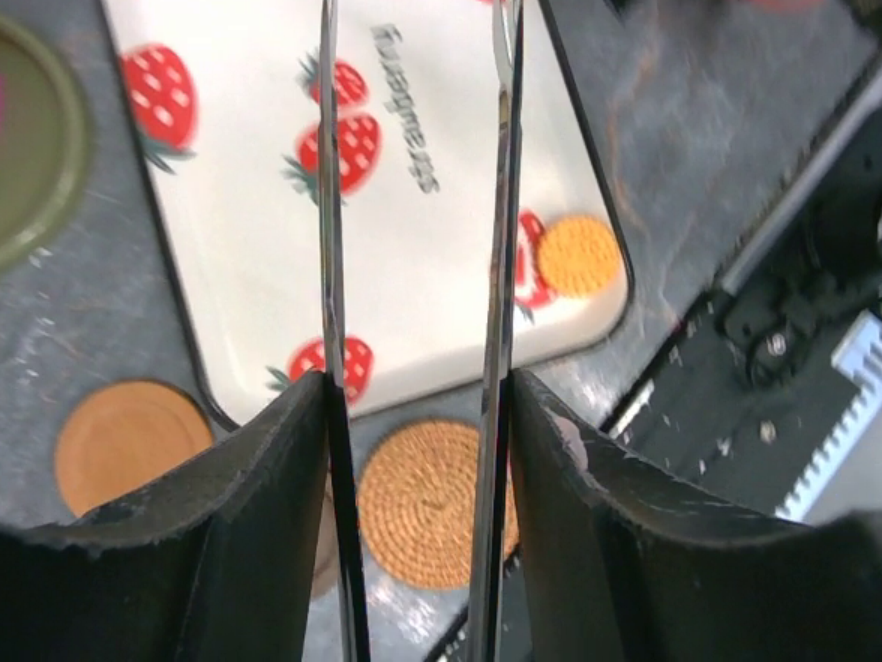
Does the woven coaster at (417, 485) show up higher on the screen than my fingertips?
No.

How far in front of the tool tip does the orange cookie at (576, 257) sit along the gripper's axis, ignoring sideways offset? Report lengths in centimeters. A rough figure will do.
19 centimeters.

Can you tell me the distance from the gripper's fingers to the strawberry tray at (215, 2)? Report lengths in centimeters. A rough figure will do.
35 centimeters.

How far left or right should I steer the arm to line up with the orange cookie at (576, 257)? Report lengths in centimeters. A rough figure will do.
Right by 9 centimeters.

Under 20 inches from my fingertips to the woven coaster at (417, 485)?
Yes.

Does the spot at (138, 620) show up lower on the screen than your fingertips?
Yes.

